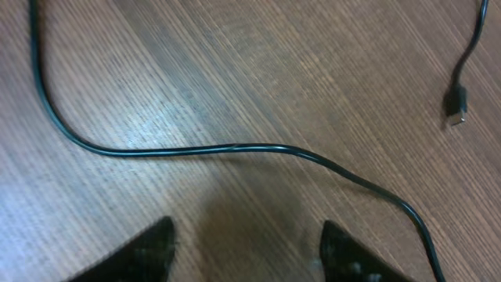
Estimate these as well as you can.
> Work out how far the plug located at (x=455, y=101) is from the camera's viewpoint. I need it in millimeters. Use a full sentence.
The plug located at (x=455, y=101) appears at a camera distance of 152 millimeters.
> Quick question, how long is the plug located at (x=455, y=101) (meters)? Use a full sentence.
Lengthwise, the plug located at (x=455, y=101) comes in at around 0.025 meters.
